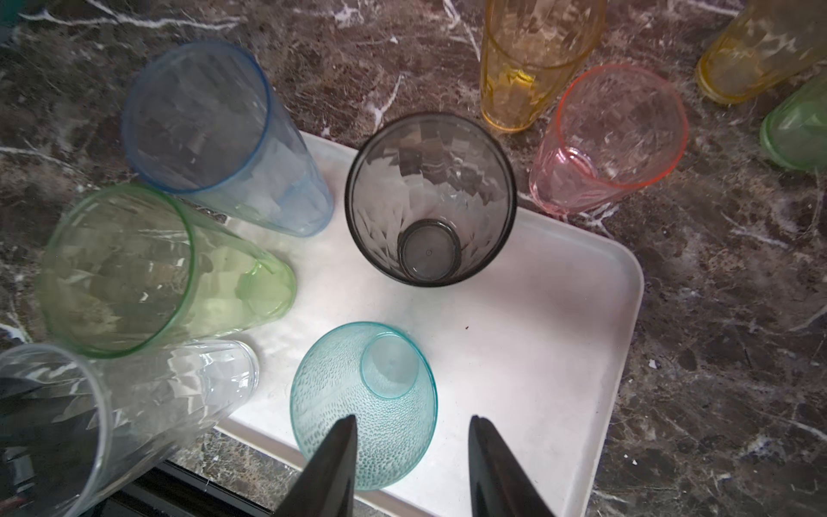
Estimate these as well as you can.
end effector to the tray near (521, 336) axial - 0.147 meters
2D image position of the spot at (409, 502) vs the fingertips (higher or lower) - lower
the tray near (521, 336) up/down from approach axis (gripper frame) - down 0.083 meters
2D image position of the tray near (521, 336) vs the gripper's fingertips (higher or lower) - higher
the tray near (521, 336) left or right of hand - right
